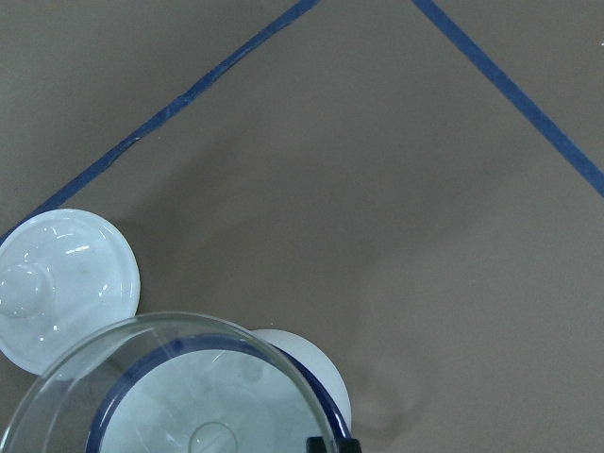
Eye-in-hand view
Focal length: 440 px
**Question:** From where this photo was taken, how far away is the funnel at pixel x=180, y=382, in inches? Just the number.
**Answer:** 7.5

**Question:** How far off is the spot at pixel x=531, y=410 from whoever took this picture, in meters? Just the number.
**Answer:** 0.244

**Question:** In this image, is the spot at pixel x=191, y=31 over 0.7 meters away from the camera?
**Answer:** Nope

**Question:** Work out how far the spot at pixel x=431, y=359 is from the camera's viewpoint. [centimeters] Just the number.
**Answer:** 25.5

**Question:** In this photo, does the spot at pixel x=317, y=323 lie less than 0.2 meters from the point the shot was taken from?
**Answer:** Nope

